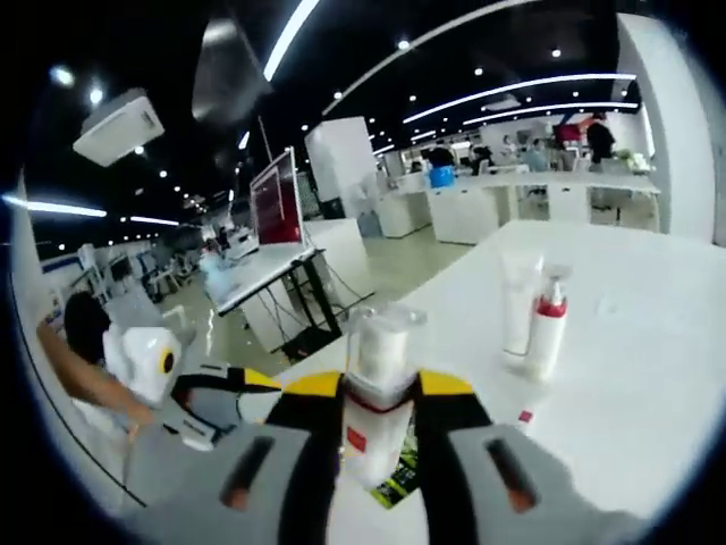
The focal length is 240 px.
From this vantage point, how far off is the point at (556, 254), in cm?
54.2
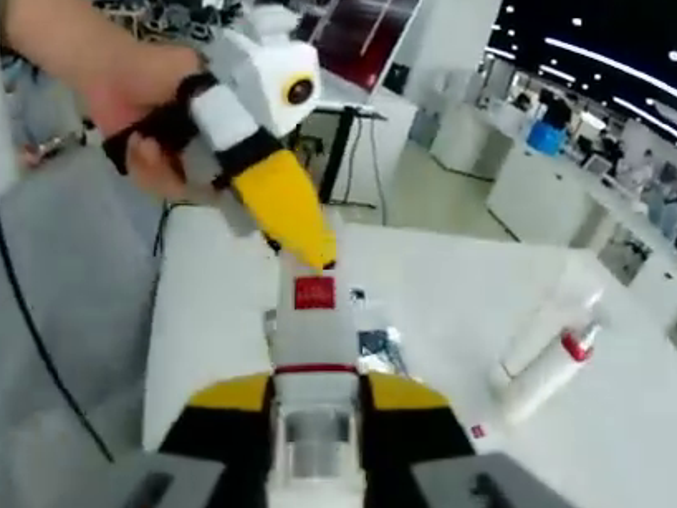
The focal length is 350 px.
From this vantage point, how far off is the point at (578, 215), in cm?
229.9
